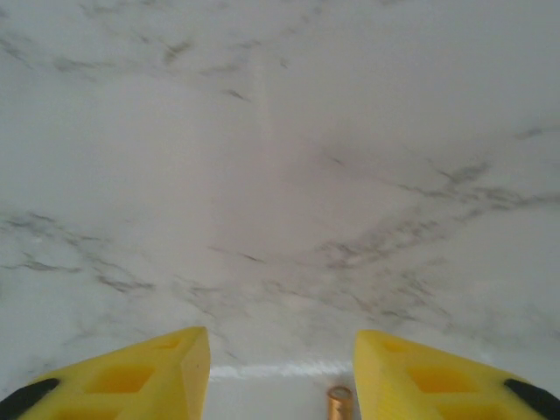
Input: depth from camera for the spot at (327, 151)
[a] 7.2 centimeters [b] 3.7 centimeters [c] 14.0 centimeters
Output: [c] 14.0 centimeters
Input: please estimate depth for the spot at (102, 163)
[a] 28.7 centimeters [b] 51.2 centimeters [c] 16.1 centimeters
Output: [c] 16.1 centimeters
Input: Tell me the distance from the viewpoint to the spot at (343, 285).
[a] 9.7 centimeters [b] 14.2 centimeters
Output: [b] 14.2 centimeters
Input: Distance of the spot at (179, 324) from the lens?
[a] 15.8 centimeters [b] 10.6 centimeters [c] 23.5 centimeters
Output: [a] 15.8 centimeters
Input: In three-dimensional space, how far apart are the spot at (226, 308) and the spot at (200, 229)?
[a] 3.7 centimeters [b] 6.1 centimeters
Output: [a] 3.7 centimeters
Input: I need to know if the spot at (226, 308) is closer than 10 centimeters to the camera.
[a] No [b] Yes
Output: [a] No
